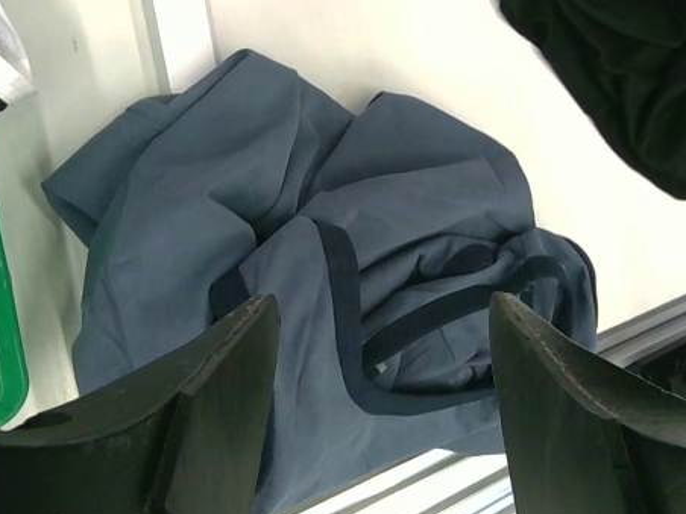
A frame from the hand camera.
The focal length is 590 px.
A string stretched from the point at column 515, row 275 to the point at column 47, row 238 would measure 0.261 meters.
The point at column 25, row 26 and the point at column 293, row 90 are 0.142 meters apart.
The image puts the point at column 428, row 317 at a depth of 0.348 meters.
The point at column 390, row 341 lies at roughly 0.349 meters from the camera.
